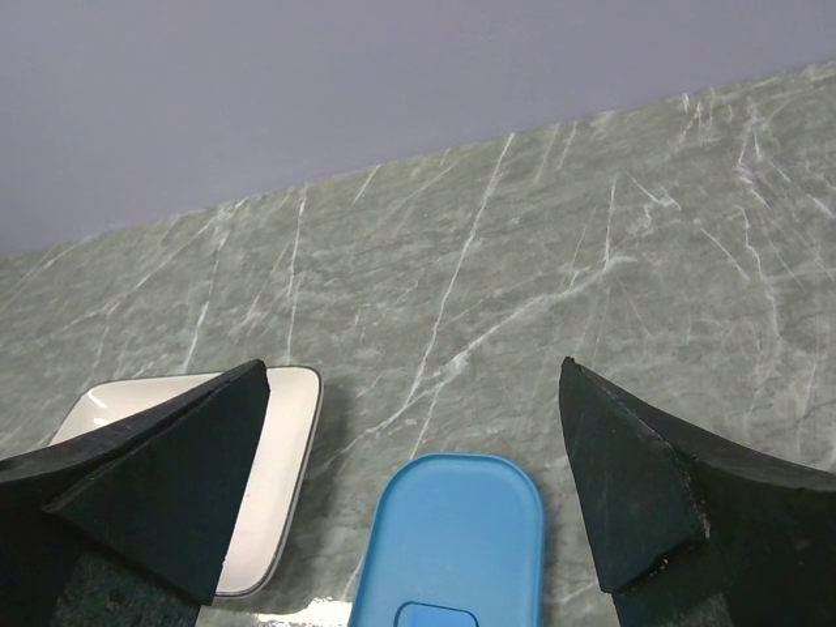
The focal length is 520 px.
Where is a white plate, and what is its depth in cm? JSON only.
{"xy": [265, 515], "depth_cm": 32.8}
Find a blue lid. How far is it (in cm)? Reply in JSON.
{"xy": [453, 551], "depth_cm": 28.6}
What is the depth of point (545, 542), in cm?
27.1
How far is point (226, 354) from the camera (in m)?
0.46
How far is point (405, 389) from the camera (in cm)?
37.3
